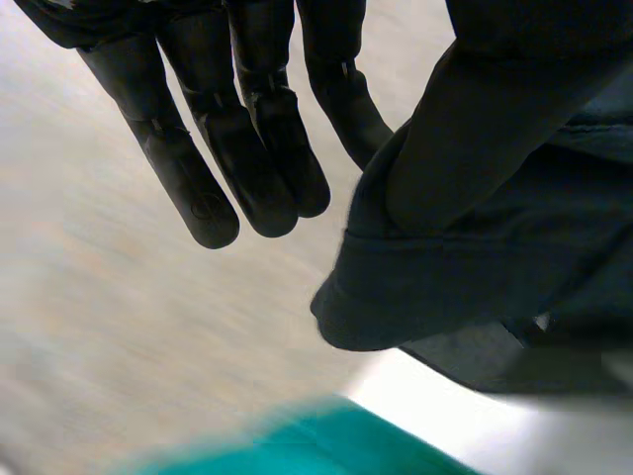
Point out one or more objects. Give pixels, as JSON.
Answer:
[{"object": "hem", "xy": [445, 287]}]

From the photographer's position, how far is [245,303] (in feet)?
1.933

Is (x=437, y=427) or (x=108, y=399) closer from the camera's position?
(x=437, y=427)

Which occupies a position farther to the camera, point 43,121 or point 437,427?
point 43,121

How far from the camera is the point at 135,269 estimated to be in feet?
1.868

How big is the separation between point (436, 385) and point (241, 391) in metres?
0.284

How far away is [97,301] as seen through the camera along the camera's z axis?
0.558 meters

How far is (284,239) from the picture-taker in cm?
60.5

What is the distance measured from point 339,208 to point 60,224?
0.414 metres

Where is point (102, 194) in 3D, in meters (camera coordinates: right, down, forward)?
(-0.318, -0.069, 0.571)

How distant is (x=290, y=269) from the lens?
1.980ft

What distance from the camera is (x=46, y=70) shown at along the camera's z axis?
575 millimetres

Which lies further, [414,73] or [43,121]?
[414,73]

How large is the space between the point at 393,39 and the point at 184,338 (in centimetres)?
59.8

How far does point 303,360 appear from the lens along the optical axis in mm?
595

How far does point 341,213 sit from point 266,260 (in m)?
0.142

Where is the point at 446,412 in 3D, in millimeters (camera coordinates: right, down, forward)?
(139, 185, 416)

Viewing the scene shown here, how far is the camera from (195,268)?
1.910 ft
